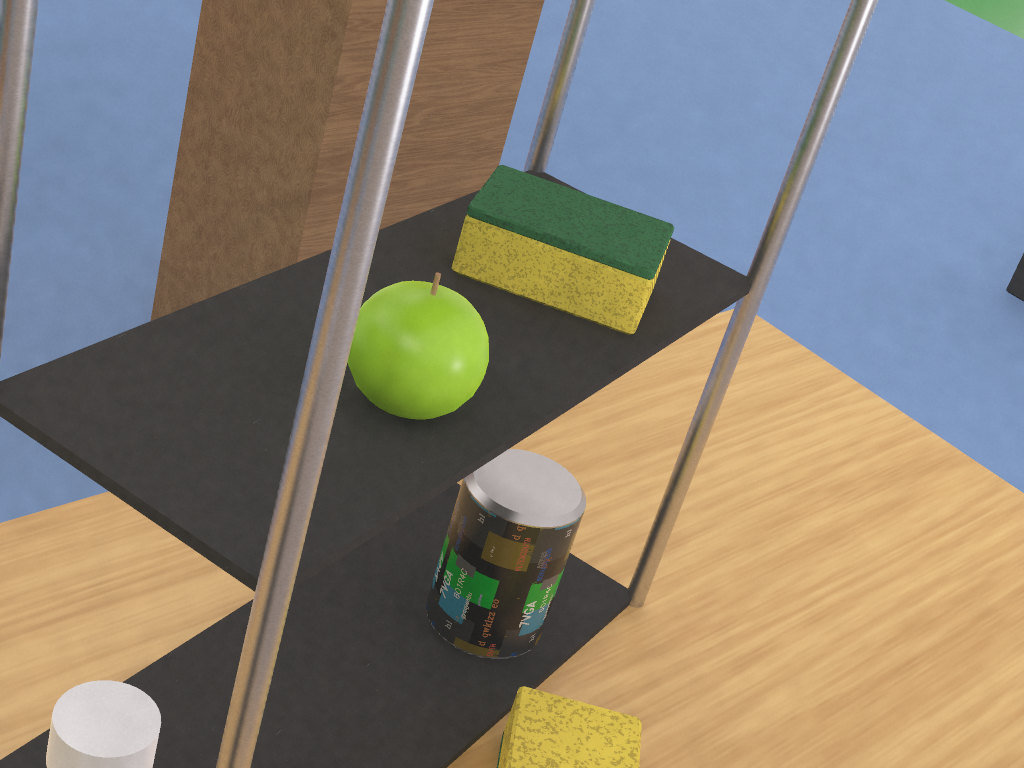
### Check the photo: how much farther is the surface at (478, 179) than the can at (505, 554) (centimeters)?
128.0 cm

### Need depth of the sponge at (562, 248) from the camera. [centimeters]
81.9 cm

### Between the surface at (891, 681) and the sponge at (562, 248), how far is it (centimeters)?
42.3 cm

